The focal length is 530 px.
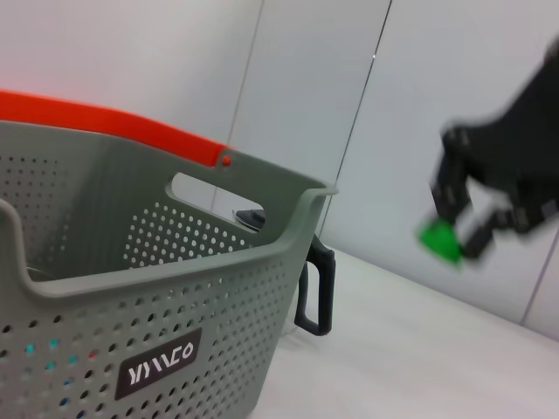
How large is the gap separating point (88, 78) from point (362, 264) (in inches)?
24.34

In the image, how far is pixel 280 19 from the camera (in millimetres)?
689

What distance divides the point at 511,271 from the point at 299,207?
65.1cm

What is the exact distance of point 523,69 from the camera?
2.771 ft

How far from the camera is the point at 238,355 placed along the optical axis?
348mm

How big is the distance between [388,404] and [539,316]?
1.552 feet

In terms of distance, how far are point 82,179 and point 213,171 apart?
0.404ft

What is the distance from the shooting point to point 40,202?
1.530ft

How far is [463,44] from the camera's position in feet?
2.908

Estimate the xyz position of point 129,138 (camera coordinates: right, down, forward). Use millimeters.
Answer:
(-135, -70, 502)

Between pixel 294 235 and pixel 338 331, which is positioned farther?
pixel 338 331

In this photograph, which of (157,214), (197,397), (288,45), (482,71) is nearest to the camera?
(197,397)

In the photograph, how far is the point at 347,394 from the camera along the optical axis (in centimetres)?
49.8

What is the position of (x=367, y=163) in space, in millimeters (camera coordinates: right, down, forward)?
(172, -92, 980)

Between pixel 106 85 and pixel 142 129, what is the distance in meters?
0.054

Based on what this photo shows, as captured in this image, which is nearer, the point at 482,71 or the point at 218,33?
the point at 218,33

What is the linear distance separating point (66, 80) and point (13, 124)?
65 mm

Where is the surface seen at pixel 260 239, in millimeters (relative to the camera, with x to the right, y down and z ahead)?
(-11, 22, 447)

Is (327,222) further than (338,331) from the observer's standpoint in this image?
Yes

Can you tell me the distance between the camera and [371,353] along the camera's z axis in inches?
23.72

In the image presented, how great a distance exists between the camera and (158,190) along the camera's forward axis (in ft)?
1.635

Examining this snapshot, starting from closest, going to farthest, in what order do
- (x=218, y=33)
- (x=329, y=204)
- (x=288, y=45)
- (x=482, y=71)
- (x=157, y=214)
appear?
(x=157, y=214), (x=218, y=33), (x=288, y=45), (x=482, y=71), (x=329, y=204)

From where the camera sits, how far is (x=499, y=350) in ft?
2.378
